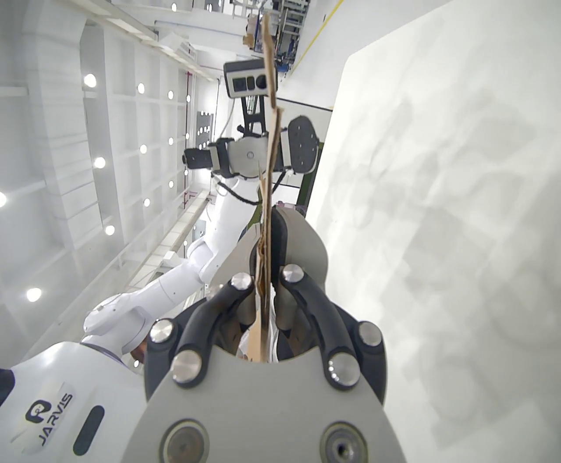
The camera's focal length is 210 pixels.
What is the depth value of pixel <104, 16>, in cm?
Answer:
Pixel <104, 16> sits about 318.7 cm away.
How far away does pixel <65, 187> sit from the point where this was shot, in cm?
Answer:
The camera is 350.2 cm from pixel <65, 187>.
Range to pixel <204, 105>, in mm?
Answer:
Close to 6204 mm.
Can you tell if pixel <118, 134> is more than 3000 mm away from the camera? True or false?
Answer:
True
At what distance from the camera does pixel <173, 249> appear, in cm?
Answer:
That's 566.6 cm.
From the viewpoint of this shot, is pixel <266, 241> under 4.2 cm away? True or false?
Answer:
False
